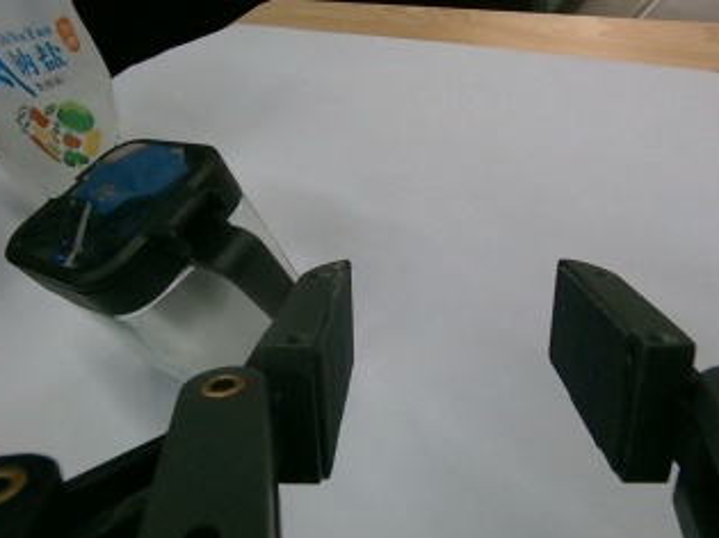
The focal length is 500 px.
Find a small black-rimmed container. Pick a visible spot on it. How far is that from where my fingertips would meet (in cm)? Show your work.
Where the fingertips would meet: at (453, 302), depth ≈ 11.2 cm
Small black-rimmed container: at (147, 245), depth ≈ 16.7 cm
Forward = object depth - fingertip depth = 16.7 - 11.2 = 5.5 cm
Right of the fingertips ≈ -9.9 cm
Down from the fingertips ≈ -1.6 cm
Straight-line distance = √(forward² + right² + down²) = √(5.5² + (-9.9)² + (-1.6)²) = 11.4 cm
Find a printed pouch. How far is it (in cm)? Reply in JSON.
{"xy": [21, 74], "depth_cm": 28.0}
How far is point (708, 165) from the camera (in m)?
0.242
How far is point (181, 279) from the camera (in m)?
0.180
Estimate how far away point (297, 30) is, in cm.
49.2
